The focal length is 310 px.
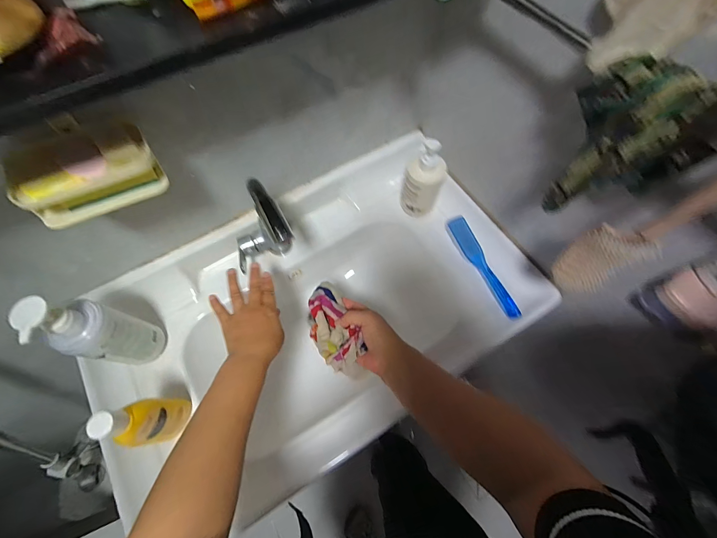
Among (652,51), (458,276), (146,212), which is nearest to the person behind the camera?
(652,51)

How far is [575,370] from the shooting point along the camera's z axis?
2.498 ft

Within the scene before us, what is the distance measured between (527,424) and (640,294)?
0.301m

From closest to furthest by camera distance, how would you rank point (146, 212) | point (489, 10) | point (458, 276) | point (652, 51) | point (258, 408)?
point (652, 51) → point (489, 10) → point (146, 212) → point (258, 408) → point (458, 276)

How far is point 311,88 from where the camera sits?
1.885ft

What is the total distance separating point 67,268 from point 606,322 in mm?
922

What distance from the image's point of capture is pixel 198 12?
10.22 inches

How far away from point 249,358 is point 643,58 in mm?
533

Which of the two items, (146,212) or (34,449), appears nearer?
(146,212)

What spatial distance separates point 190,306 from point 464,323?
0.574 m

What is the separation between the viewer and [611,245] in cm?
38.7

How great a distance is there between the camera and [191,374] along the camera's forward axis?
0.590m

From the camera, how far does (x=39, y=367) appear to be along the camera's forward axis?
2.213 feet

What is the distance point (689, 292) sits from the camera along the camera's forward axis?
0.422 meters

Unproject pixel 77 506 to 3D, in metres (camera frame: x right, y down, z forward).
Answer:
(-0.821, 0.693, 0.915)

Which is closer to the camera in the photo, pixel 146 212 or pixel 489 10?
pixel 489 10

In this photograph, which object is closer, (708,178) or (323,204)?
(708,178)

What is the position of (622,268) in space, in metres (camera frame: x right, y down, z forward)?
(0.348, -0.001, 0.411)

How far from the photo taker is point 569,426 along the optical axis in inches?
31.01

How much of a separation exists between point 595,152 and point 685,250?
214 mm

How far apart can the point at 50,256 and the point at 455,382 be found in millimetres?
616

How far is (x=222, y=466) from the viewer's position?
12.59 inches

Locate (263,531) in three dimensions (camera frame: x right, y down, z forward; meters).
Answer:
(-0.259, 0.716, 0.851)
